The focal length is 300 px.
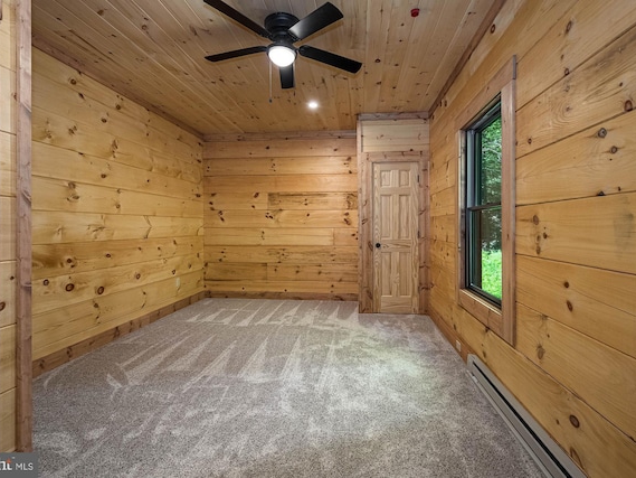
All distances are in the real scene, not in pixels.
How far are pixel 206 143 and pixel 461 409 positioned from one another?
478 cm

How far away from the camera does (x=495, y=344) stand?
6.44ft

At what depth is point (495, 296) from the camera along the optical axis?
7.31 feet

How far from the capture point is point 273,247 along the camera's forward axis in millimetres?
4764

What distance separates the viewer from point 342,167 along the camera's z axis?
15.1ft

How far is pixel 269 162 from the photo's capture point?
474cm

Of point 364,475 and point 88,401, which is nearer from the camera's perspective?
point 364,475

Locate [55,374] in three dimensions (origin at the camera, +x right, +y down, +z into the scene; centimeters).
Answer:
(-203, 104, 232)

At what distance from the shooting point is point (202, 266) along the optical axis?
4.82 metres

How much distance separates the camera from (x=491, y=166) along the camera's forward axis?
246 cm

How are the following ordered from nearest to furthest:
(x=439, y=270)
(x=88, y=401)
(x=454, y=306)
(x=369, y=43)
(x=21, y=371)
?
(x=21, y=371) < (x=88, y=401) < (x=369, y=43) < (x=454, y=306) < (x=439, y=270)

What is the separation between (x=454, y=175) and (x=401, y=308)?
1838mm

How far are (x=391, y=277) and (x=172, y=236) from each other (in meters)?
2.97

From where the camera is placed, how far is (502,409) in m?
1.76

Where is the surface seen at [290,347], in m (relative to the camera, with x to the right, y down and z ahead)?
(-0.26, 1.02, 2.82)

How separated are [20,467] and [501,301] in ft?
8.45

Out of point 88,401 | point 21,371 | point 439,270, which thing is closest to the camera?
point 21,371

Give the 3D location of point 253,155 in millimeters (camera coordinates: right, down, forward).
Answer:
(-1026, -1334, 4768)

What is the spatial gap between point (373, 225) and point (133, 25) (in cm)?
302

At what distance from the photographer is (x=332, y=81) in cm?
303

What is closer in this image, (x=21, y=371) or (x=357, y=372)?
(x=21, y=371)

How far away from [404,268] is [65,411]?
11.2 ft

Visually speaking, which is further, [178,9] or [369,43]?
[369,43]
